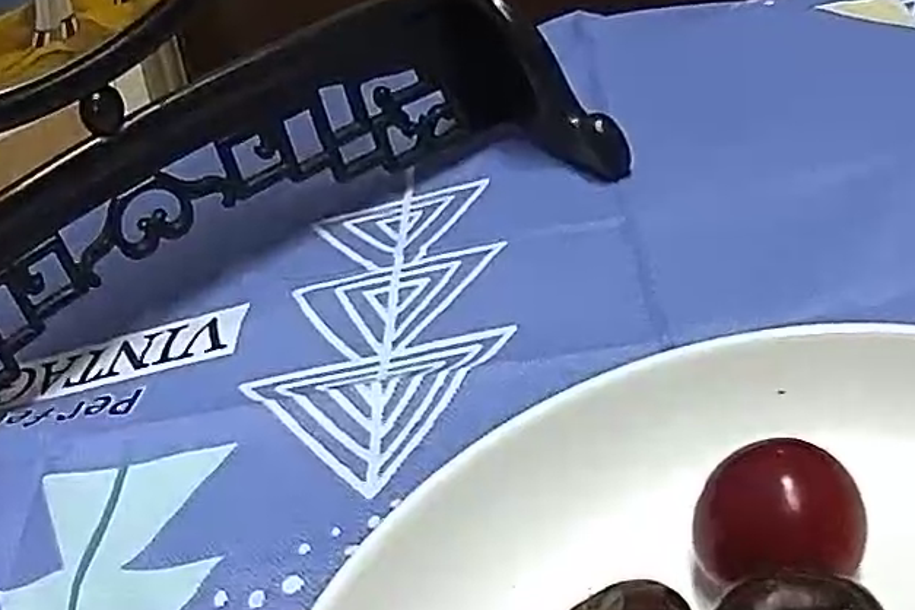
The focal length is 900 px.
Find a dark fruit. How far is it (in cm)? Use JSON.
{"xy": [782, 504], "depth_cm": 19.0}
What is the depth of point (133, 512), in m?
0.28
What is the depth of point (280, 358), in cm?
33.7
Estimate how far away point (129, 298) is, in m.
0.36
